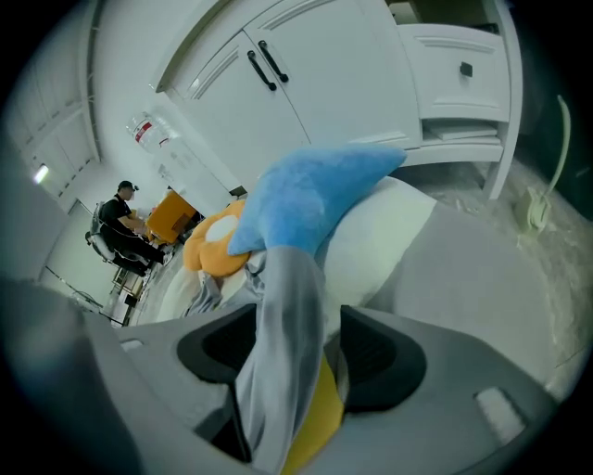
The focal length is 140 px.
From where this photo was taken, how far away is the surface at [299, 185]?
Close to 177 mm.
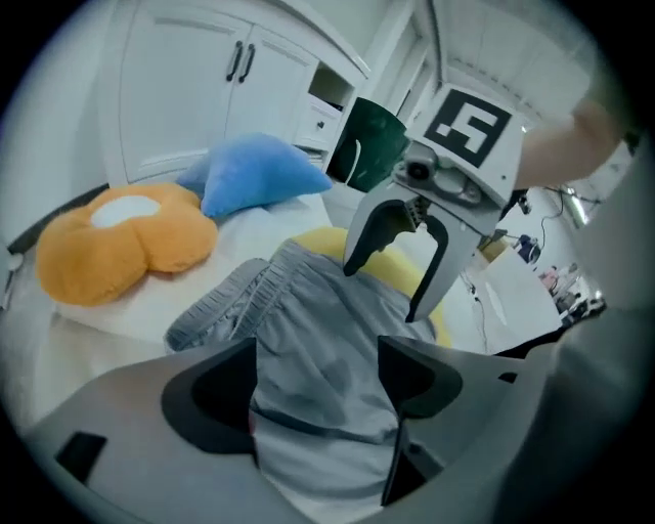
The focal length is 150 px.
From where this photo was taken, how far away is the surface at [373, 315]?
Close to 166 mm.
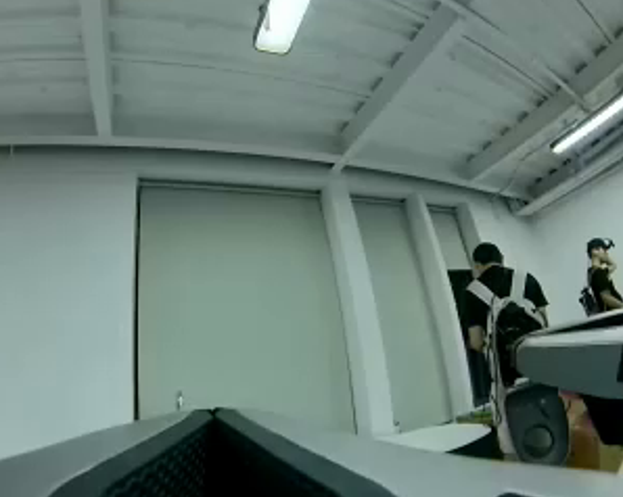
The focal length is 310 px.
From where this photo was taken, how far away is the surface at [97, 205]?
Close to 1710 mm.
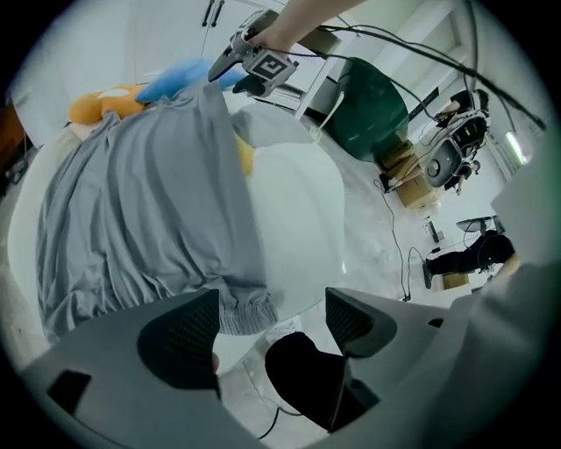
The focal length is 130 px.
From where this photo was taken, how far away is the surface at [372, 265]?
Close to 630 mm.
